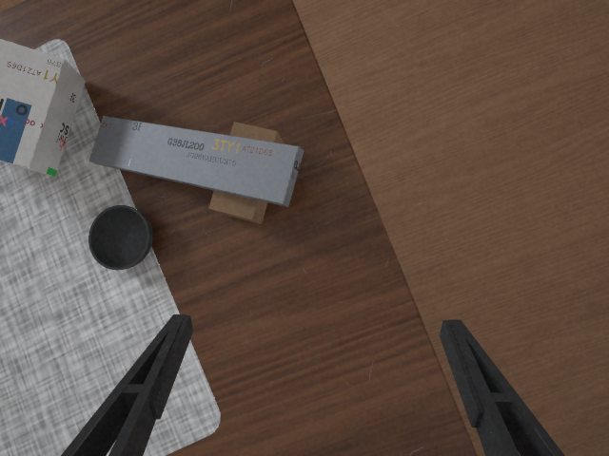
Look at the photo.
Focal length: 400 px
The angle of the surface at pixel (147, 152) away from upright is 76°.
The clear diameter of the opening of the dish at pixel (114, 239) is 5 centimeters.
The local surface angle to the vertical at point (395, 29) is 90°.
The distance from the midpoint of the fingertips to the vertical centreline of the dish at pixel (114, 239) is 19 centimeters.
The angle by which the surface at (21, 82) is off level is 18°.
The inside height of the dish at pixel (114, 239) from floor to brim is 1 centimeter.
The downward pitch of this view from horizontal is 80°.
